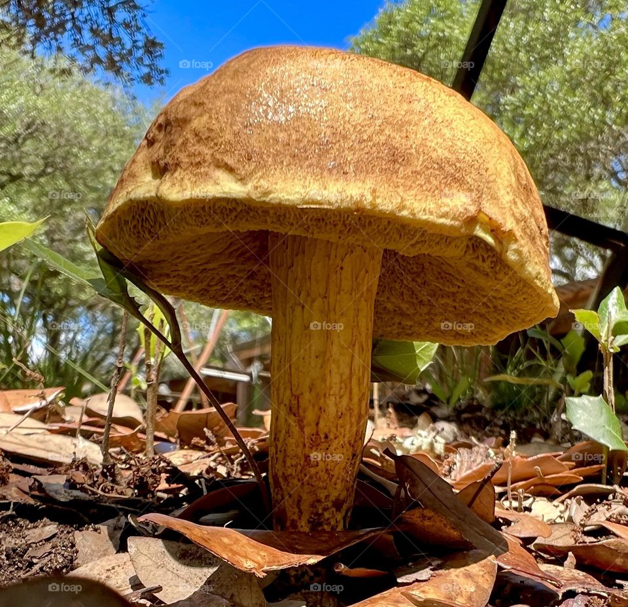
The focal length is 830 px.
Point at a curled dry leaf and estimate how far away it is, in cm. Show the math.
Position in the image: (263, 543)
Endpoints: (138, 519), (375, 535)
Size in the image = sqrt((375 - 138)^2 + (535 - 519)^2) = 238 px
Physical size ≈ 5.3 cm
Depth = focal length * physical size / size in the image = 830 * 5.3 / 238 = 18.5 cm
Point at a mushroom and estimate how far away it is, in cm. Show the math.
Position in the image: (332, 236)
Endpoints: (218, 69), (404, 337)
Size in the image = sqrt((404 - 218)^2 + (337 - 69)^2) = 326 px
Physical size ≈ 7.6 cm
Depth = focal length * physical size / size in the image = 830 * 7.6 / 326 = 19.3 cm
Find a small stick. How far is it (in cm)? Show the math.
Position in the image: (114, 388)
Endpoints: (103, 462), (126, 311)
Size in the image = sqrt((126 - 103)^2 + (462 - 311)^2) = 153 px
Physical size ≈ 4.8 cm
Depth = focal length * physical size / size in the image = 830 * 4.8 / 153 = 26.0 cm
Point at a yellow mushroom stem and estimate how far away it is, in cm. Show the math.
Position in the image: (318, 377)
Endpoints: (313, 529), (326, 241)
Size in the image = sqrt((326 - 313)^2 + (529 - 241)^2) = 288 px
Physical size ≈ 7.5 cm
Depth = focal length * physical size / size in the image = 830 * 7.5 / 288 = 21.6 cm
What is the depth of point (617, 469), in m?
0.280
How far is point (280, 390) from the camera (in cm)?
21.9
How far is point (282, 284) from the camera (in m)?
0.220
